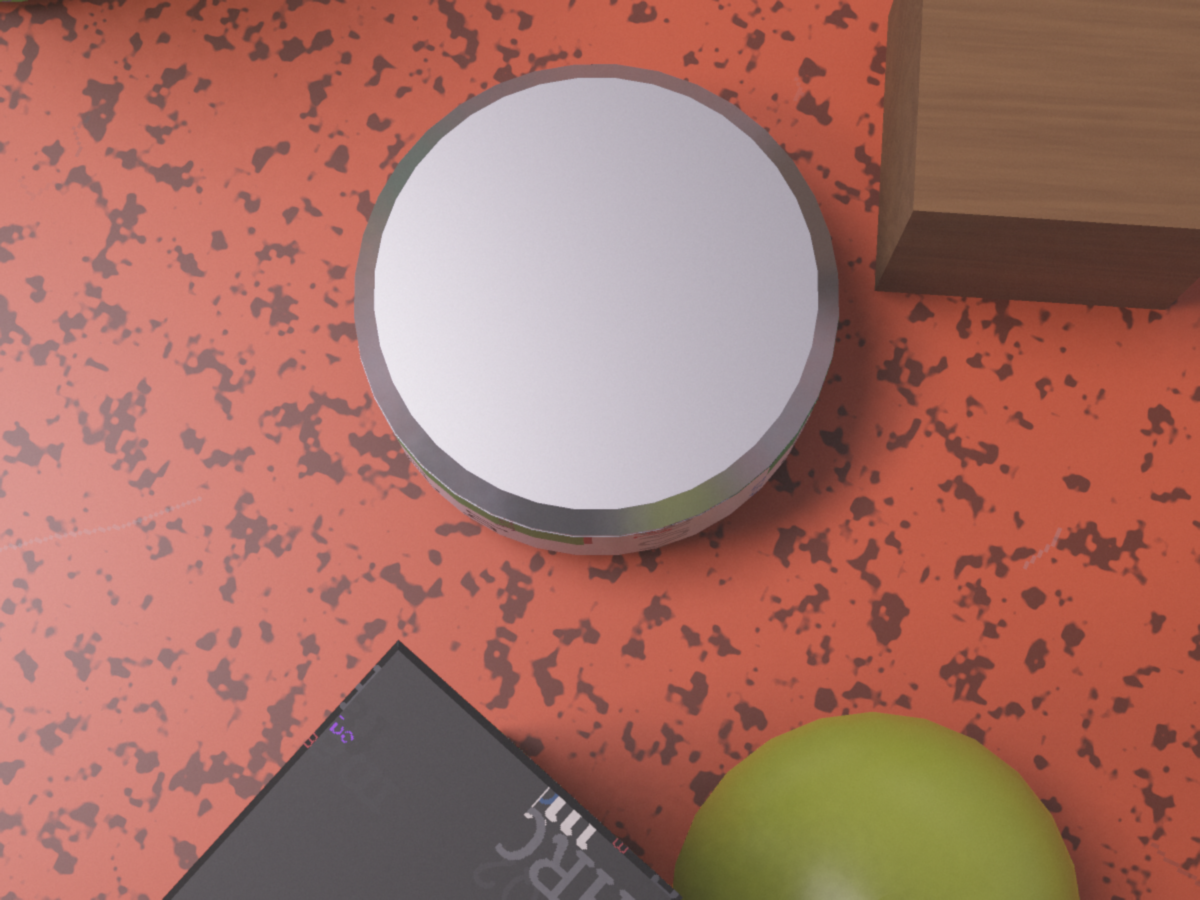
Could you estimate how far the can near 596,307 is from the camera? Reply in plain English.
It's about 38.0 centimeters away.
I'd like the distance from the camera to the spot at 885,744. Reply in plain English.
Its depth is about 35.2 centimeters.
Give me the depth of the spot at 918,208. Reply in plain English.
It's roughly 36.3 centimeters from the lens.
